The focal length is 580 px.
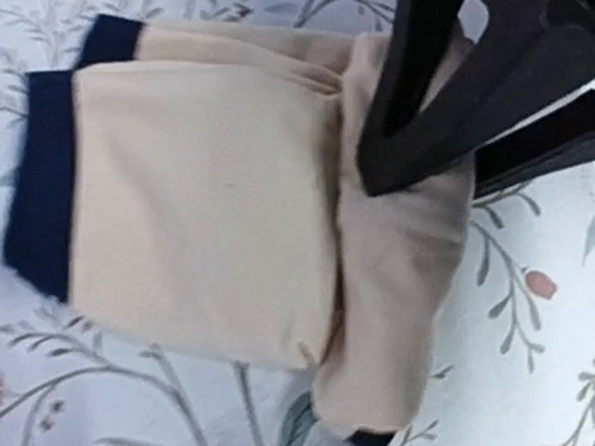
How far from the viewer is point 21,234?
0.16 meters

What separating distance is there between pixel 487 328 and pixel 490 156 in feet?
0.17

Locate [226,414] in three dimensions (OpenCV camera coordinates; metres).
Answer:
(-0.020, 0.052, 0.150)

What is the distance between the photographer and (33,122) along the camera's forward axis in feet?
0.53

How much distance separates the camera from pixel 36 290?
0.16 metres

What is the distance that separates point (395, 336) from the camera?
13.4cm

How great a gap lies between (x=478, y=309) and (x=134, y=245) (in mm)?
96

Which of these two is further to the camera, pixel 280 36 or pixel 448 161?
pixel 280 36

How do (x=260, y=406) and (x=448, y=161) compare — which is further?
(x=260, y=406)

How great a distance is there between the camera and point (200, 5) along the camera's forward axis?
17.4cm

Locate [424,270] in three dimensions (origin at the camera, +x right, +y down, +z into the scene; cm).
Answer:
(3.0, 1.1, 13.4)

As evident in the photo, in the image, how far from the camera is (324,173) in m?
0.15

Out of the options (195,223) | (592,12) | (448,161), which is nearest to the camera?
(592,12)

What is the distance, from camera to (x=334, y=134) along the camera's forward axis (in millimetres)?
154

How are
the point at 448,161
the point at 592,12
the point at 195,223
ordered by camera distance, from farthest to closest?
1. the point at 195,223
2. the point at 448,161
3. the point at 592,12

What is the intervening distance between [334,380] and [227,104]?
0.255ft

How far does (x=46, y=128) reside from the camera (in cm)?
16.1

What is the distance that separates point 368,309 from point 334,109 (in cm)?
5.5

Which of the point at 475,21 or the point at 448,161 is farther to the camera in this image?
the point at 475,21

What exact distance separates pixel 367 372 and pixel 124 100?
0.326 ft

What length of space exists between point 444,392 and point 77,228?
111 mm

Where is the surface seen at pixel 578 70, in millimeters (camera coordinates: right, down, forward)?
(46, -25, 86)

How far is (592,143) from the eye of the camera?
111 millimetres
